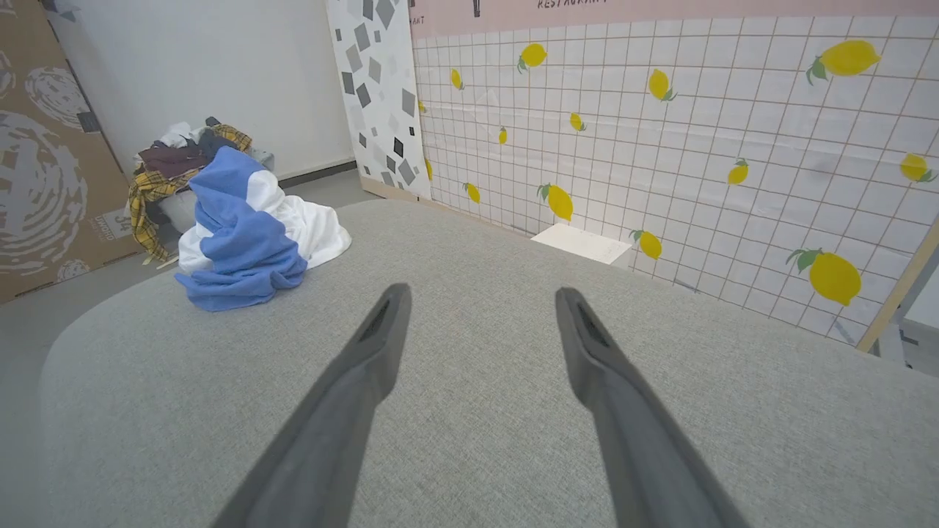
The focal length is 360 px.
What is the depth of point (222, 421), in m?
0.260
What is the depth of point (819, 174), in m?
0.602
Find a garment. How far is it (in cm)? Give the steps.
Pixel: (265, 235)
Edges: (208, 310), (283, 192)
Span in pixels = √((283 - 208)² + (310 - 192)²) = 140 px
Physical span ≈ 15.6 cm
Distance from the camera = focal length × physical span / span in pixels = 360 × 15.6 / 140 = 40.1 cm
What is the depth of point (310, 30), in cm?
177.1
